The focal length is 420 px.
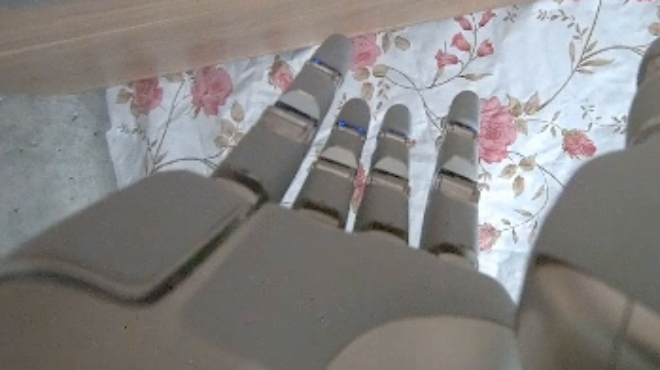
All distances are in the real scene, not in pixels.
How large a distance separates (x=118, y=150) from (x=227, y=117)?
16.1 centimetres

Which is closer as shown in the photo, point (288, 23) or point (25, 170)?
point (288, 23)

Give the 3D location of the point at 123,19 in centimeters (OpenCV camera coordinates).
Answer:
(-17.1, -13.3, 39.6)

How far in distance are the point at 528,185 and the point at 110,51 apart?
0.488 metres

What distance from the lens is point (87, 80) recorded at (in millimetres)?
571

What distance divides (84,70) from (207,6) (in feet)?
0.718

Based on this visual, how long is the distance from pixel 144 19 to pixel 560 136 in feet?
1.523

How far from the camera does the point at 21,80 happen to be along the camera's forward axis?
538 mm

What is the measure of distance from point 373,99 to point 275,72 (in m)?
0.134

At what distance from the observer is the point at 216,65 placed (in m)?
0.573

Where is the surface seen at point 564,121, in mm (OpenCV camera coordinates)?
(297, -72, 480)

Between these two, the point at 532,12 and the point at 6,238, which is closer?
the point at 532,12

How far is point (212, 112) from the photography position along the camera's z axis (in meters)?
0.599

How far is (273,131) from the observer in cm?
11.9

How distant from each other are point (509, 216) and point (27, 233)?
587 millimetres

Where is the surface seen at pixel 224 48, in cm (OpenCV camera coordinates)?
(-11.6, -14.6, 50.6)

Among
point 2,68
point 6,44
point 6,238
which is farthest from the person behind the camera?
point 6,238

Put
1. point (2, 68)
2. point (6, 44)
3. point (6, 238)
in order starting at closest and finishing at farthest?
1. point (6, 44)
2. point (2, 68)
3. point (6, 238)

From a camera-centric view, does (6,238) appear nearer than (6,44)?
No

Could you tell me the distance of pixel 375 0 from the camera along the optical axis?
41.0 centimetres

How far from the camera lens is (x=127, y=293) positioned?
0.061 m

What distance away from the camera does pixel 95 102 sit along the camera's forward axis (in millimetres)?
653

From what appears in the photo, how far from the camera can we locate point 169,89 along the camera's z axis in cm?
60.7
